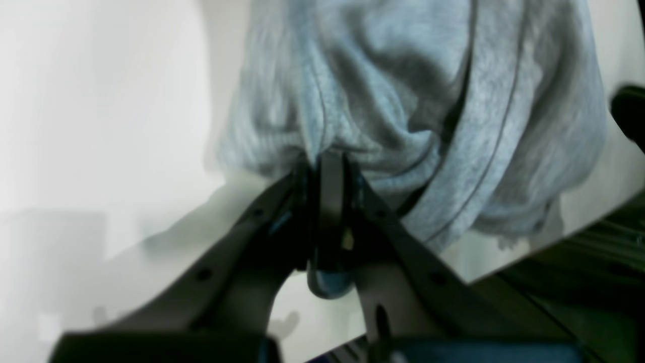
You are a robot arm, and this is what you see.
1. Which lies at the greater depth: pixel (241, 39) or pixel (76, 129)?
pixel (241, 39)
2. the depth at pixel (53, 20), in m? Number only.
0.094
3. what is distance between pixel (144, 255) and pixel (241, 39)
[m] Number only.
0.103
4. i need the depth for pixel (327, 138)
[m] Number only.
0.126
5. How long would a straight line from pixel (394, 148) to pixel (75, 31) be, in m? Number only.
0.136
